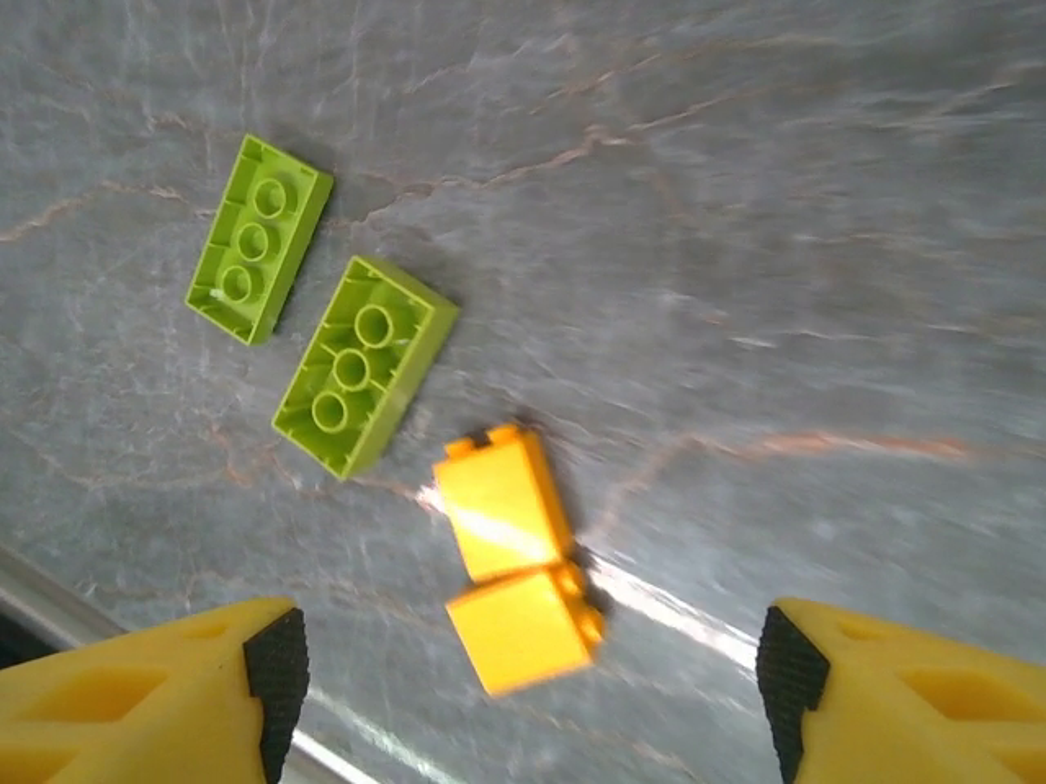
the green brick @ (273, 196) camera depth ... 8.6 inches
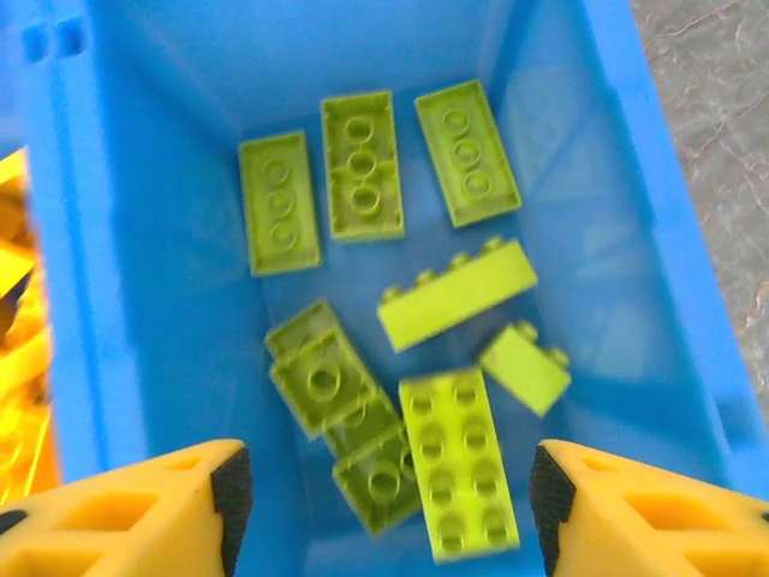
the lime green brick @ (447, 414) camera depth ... 6.8 inches
